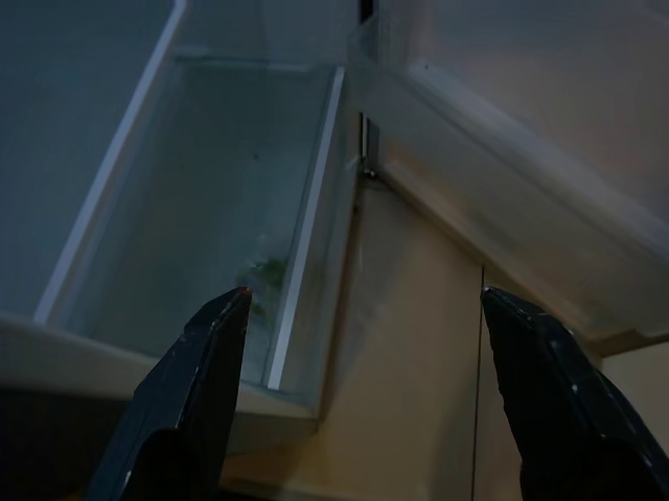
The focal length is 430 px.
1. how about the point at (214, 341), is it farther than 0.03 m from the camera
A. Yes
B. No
A.
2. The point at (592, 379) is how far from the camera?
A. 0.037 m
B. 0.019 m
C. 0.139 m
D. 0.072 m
D.
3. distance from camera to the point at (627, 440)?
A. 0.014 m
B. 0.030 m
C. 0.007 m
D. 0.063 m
D.
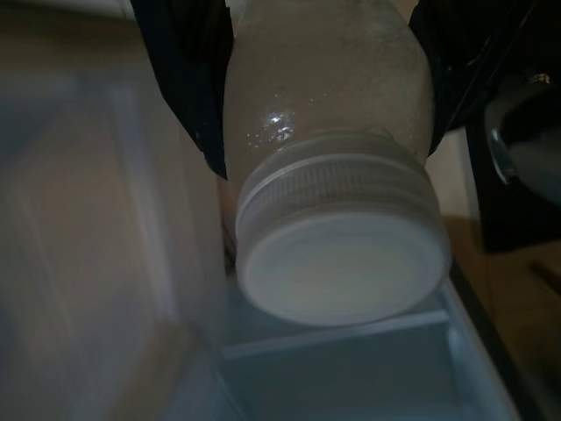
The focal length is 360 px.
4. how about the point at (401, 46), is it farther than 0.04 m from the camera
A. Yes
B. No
A.
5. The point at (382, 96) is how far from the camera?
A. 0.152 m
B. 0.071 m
B.
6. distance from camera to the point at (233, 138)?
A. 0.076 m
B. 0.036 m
A.
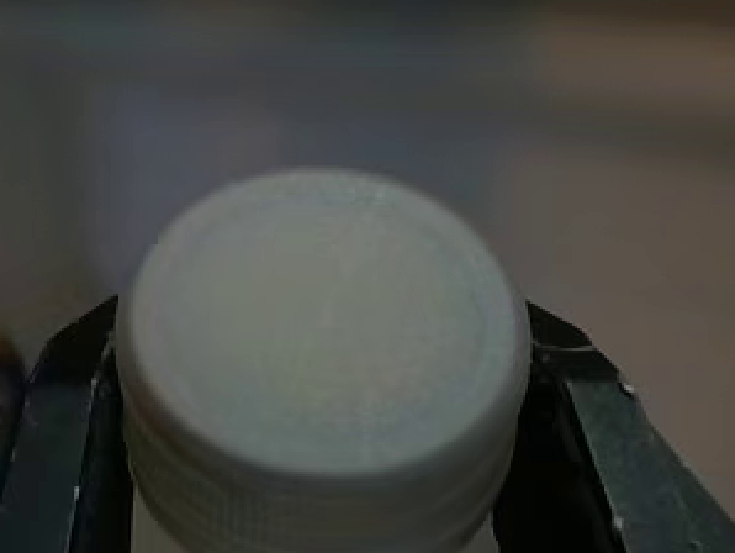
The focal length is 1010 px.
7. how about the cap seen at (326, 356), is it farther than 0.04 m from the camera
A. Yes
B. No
A.
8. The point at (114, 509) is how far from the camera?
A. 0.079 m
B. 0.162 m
A.
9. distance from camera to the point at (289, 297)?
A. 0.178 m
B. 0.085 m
B.
